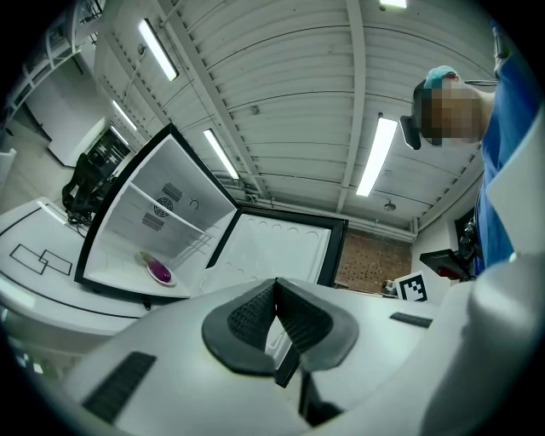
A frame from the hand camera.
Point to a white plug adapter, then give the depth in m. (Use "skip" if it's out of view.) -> skip
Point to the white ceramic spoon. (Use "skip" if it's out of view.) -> skip
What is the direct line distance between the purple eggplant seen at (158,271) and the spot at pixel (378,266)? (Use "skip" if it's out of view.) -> 3.40 m
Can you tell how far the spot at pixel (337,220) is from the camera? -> 0.34 m
